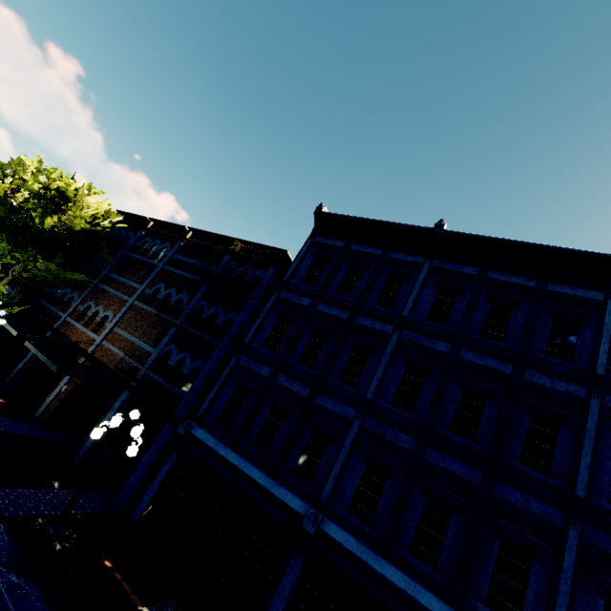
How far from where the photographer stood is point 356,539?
7430mm

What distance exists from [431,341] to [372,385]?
2.30m

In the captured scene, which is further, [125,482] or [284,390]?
[125,482]

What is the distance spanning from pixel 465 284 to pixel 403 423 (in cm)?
496

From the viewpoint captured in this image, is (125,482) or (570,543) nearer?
(570,543)

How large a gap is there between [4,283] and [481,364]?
1973cm

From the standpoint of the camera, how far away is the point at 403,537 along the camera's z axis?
7.36m

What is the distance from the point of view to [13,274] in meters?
14.2

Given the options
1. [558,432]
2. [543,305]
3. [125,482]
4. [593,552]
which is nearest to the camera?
[593,552]

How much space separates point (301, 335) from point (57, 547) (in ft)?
28.1

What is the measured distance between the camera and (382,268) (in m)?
11.5

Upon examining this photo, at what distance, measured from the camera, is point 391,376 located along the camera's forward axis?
9.42m

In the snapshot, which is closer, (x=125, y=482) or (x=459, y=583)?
(x=459, y=583)

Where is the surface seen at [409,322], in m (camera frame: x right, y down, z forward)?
(3.45, 0.56, 10.17)

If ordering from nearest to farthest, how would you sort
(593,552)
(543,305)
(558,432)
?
(593,552) → (558,432) → (543,305)

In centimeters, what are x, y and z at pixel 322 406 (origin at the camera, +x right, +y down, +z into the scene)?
(51, 310, 941)

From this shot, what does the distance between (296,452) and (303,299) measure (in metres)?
5.39

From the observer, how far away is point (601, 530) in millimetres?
6336

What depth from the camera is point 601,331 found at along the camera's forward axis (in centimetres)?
816

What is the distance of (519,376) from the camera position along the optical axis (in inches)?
323

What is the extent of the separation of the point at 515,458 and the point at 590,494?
140cm

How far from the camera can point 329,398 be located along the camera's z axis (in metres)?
9.52

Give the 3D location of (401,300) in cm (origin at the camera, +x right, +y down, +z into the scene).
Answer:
(335, -18, 1068)
